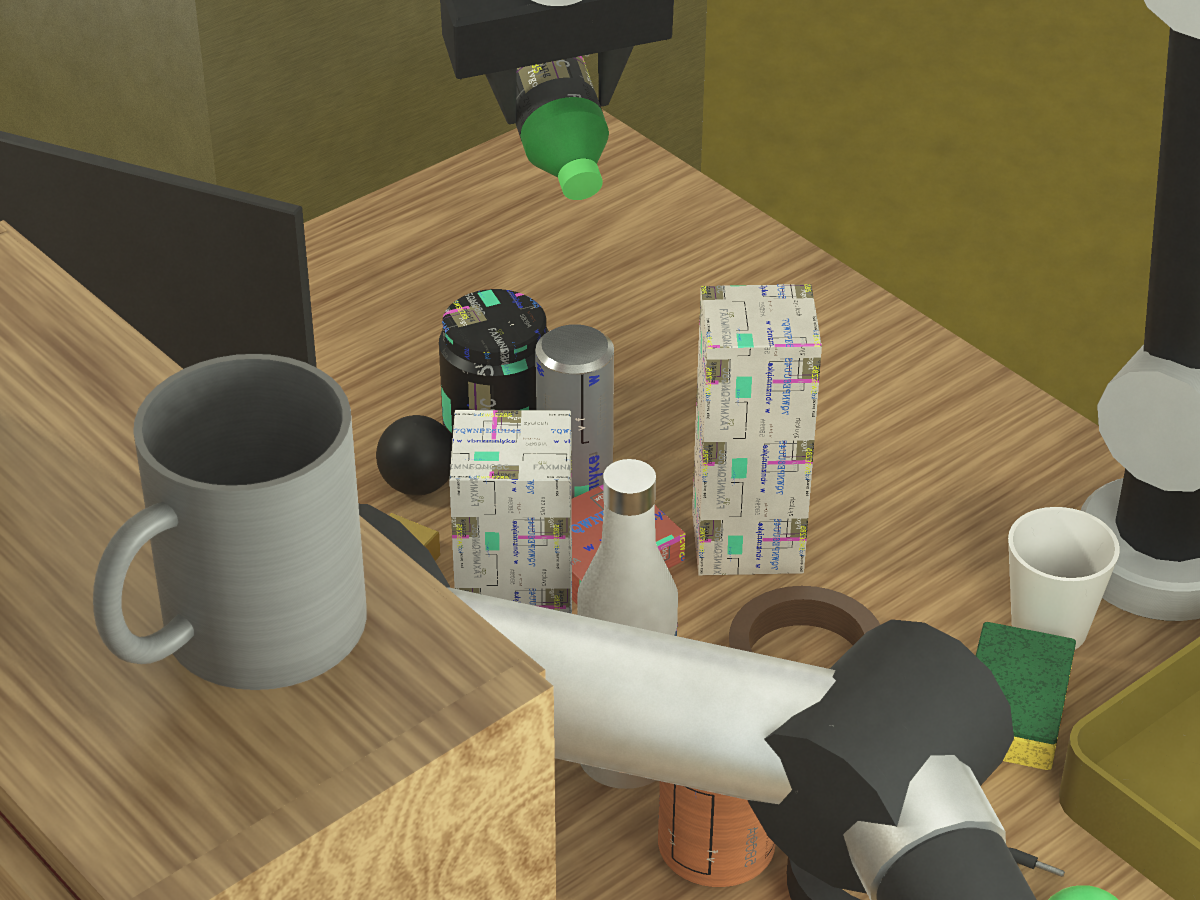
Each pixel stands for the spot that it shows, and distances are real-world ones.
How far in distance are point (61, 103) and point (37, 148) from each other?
141.7 cm

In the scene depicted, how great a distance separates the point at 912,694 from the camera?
1.184m

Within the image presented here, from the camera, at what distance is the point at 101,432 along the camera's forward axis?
1017 millimetres

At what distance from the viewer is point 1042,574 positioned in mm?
1554

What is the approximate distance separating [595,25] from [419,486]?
1.127 ft

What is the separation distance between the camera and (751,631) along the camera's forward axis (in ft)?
5.239

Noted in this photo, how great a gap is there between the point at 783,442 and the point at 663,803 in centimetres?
27.6

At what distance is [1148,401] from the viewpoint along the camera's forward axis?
5.049 ft

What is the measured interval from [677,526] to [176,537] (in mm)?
823

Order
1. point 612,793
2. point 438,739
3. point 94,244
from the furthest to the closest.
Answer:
1. point 612,793
2. point 94,244
3. point 438,739

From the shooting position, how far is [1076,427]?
5.863ft

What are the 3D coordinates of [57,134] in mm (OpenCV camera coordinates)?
(-594, -345, 2662)

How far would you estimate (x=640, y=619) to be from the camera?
142.5 centimetres

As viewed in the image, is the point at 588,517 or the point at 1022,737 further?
the point at 588,517

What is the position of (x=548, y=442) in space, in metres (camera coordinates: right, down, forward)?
(-0.031, -0.004, 1.448)

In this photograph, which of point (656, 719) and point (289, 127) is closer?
point (656, 719)

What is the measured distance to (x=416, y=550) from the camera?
48.06 inches
